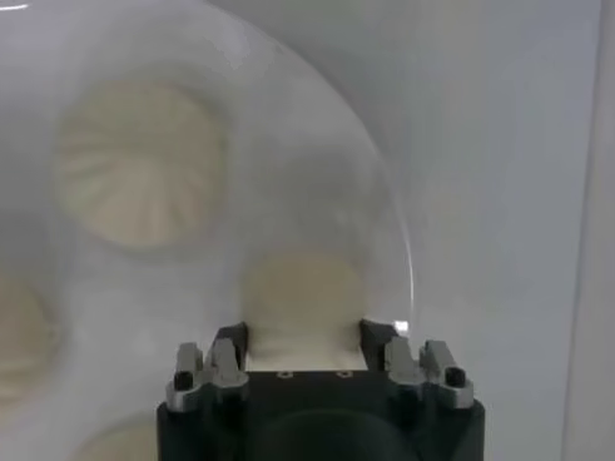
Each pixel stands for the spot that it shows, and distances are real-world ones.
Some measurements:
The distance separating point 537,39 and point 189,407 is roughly 33 cm.
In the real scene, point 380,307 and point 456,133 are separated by 13 cm, point to point.
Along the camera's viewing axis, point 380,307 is 25 cm out.
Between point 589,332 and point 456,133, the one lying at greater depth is point 589,332.
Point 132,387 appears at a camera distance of 21 cm.
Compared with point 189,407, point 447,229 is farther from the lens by 14 cm.
